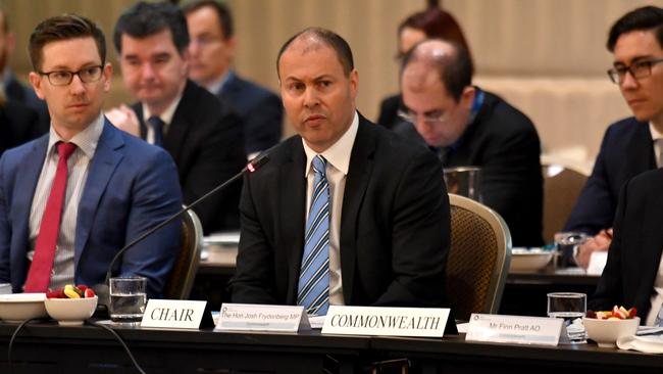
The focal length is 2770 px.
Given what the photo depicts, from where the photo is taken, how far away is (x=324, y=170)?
786 centimetres

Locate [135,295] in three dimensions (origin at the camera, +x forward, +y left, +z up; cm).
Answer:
(701, 50, -27)

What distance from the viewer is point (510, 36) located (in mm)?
16734

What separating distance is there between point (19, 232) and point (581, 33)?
8107 millimetres

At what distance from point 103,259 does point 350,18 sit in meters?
9.19

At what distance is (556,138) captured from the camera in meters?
16.7

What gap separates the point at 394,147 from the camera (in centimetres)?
785

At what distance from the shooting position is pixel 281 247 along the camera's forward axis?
7.84 meters

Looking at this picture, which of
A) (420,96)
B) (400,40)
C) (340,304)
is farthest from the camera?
(400,40)

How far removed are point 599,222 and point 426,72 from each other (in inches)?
44.3

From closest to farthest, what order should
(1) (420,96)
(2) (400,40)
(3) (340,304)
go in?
(3) (340,304) → (1) (420,96) → (2) (400,40)

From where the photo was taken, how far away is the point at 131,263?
8.40 m

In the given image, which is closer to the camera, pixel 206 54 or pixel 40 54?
pixel 40 54

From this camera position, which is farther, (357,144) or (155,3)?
(155,3)

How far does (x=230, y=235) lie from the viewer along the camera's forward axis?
35.4 ft

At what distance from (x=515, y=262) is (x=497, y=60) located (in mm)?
7563

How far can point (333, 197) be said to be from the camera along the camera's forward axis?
25.7 ft

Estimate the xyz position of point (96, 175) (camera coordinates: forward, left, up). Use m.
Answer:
(8.62, 0.73, 0.04)

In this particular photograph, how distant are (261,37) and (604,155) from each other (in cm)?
797

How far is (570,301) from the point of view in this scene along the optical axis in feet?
22.1

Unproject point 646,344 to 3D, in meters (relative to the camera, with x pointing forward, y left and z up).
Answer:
(5.80, -0.66, -0.33)

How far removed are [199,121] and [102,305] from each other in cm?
442
